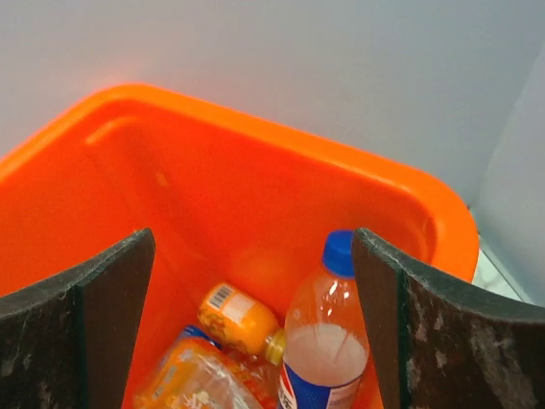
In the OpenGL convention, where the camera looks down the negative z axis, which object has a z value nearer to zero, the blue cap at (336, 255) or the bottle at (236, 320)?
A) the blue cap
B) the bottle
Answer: A
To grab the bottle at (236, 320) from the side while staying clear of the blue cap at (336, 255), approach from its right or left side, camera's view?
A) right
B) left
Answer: B
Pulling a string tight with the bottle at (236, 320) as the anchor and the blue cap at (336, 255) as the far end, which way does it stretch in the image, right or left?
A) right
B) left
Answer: A
